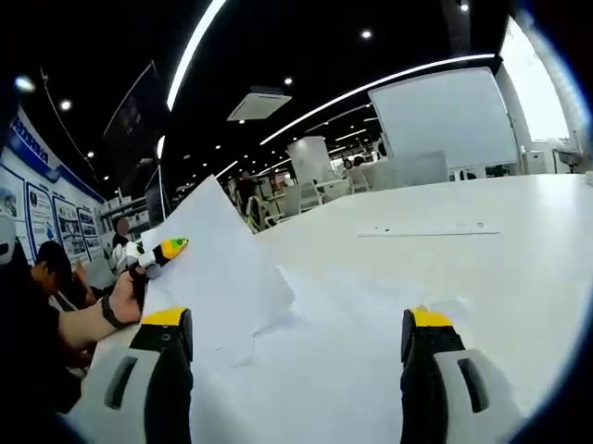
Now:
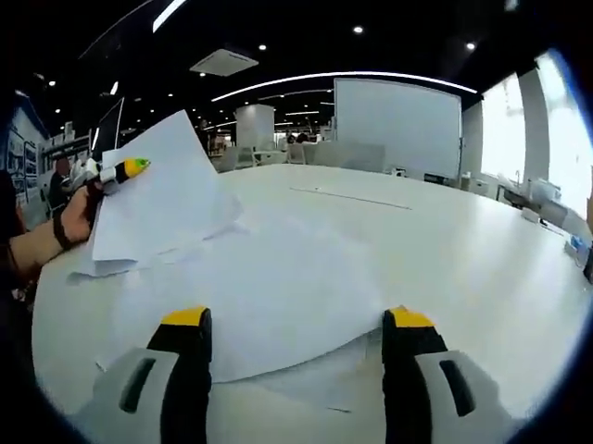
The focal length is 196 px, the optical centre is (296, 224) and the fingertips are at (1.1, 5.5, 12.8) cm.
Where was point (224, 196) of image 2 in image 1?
[271, 274]
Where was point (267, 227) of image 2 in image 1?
[327, 304]
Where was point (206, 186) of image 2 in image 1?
[249, 263]
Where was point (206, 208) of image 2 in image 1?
[253, 295]
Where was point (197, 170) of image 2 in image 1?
[238, 245]
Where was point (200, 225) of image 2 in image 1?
[249, 316]
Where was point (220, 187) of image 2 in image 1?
[264, 262]
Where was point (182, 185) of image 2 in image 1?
[223, 267]
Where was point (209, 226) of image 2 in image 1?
[259, 317]
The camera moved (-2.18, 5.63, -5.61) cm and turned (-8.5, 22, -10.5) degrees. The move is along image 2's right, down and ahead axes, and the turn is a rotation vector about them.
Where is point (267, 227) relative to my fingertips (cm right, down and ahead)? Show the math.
Same point in image 1: (327, 304)
Lens distortion: too large to triangulate
Depth ≈ 26.4 cm
Right of the camera = (x - centre x) * depth / focal length = (267 - 296) * 26.4 / 196 = -3.9 cm
Down from the camera = (y - centre y) * depth / focal length = (227 - 224) * 26.4 / 196 = 0.4 cm
Offset = (right, down, depth) - fingertips = (-3.9, 0.4, 26.4) - (1.1, 5.5, 12.8) = (-5.0, -5.1, 13.6) cm
If I closed now, would that point be between the fingertips? no
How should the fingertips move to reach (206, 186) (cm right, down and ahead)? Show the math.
Same point in image 1: (249, 263)
Lens distortion: too large to triangulate
Depth ≈ 26.5 cm
Right of the camera ≈ -13.5 cm
Down from the camera ≈ -5.7 cm
Offset = (right, down, depth) - fingertips = (-13.5, -5.7, 26.5) - (1.1, 5.5, 12.8) = (-14.6, -11.2, 13.7) cm
If I closed now, would that point be between the fingertips? no
